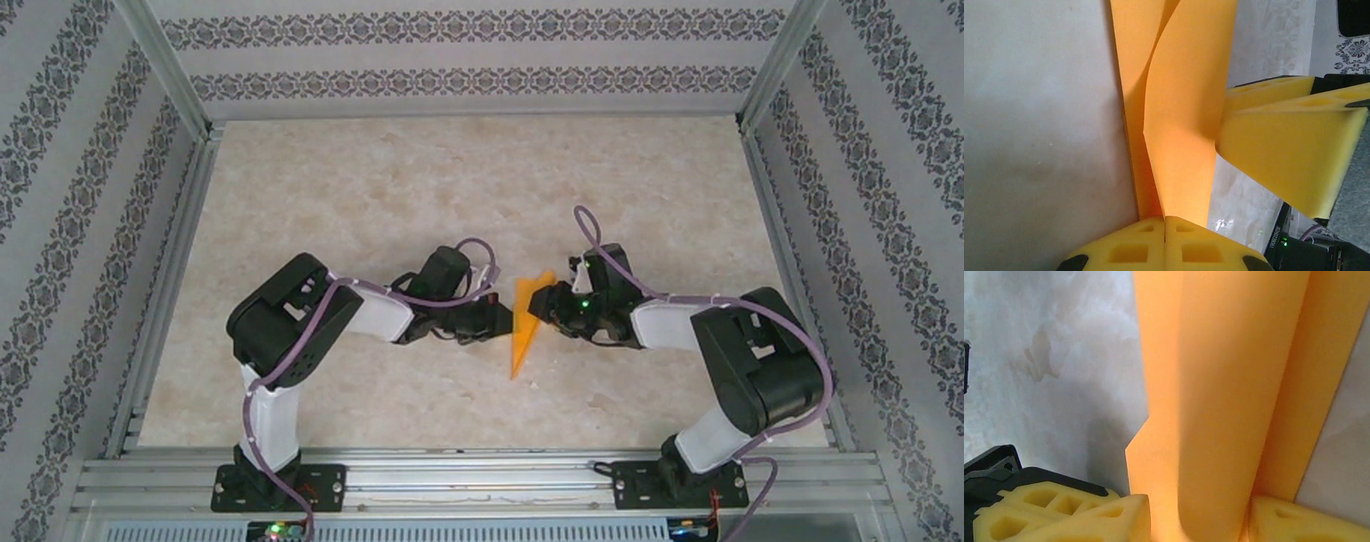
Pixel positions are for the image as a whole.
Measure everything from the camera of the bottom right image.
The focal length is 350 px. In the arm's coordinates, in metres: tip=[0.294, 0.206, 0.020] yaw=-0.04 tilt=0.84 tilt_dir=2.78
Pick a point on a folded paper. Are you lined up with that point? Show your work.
Folded paper: pixel (1253, 323)
Going straight down, the gripper lands at: (1202, 512)
Gap right in the image ≈ 0.016 m
Gap up in the image ≈ 0.051 m
Image right, in the arm's axes = (cos(yaw), sin(yaw)) = (cos(-0.04), sin(-0.04)) = (0.999, -0.040)
Image up, in the arm's axes = (-sin(yaw), cos(yaw)) = (0.040, 0.999)
Move = gap right · image right + gap up · image up = 0.016 · (0.999, -0.040) + 0.051 · (0.040, 0.999) = (0.018, 0.050) m
Goal = tip + move = (0.294, 0.206) + (0.018, 0.050) = (0.312, 0.256) m
Distance to move = √(0.018² + 0.050²) = 0.053 m
Lined up (within 0.02 m)? 0.053 ≥ 0.02, so no
